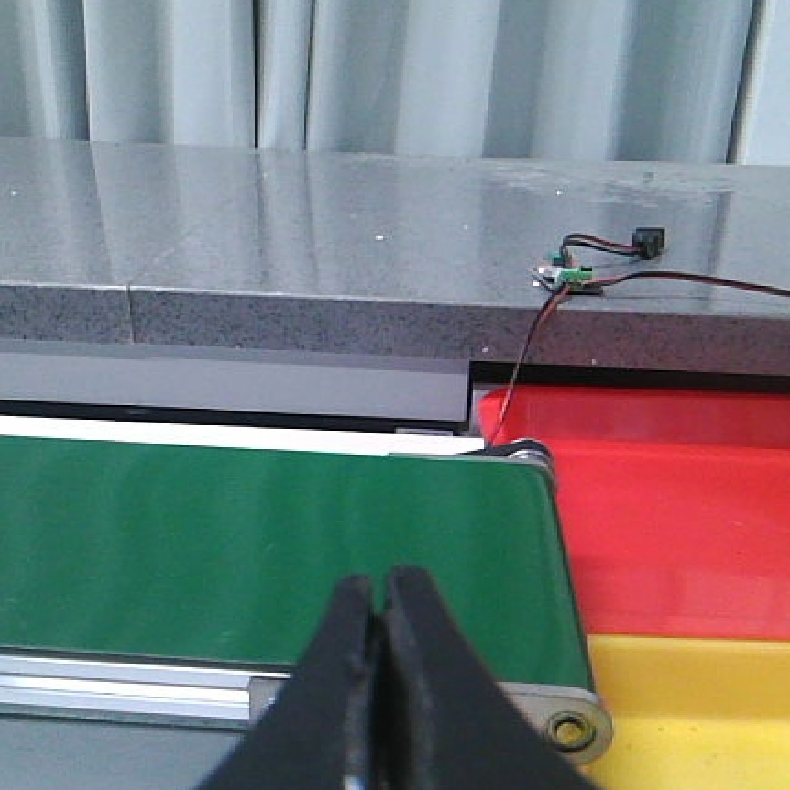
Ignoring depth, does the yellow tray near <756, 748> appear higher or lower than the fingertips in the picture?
Lower
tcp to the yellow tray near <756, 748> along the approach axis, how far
18.6 centimetres
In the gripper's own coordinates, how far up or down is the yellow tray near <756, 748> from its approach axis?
Down 18.0 centimetres
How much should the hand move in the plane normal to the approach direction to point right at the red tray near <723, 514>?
Right 19.3 centimetres; down 17.3 centimetres
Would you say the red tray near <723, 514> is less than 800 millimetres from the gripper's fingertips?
Yes
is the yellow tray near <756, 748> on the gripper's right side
Yes
